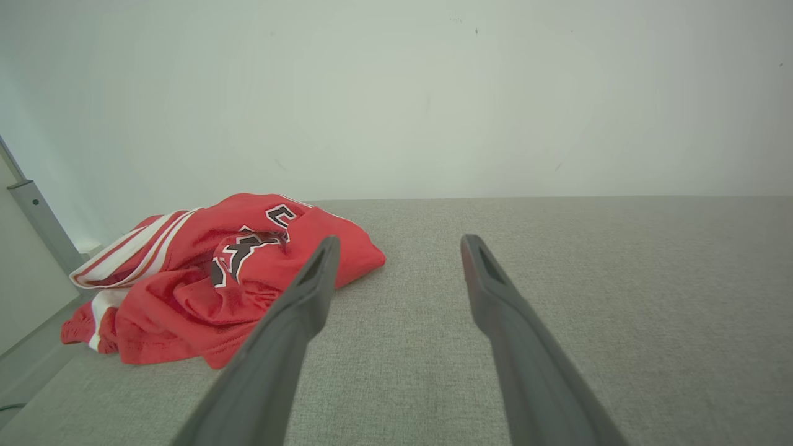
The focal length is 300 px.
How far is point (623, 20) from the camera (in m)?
0.499
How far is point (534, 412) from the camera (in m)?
0.059
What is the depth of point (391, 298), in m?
0.279
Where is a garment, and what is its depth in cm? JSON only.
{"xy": [205, 279], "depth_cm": 28.2}
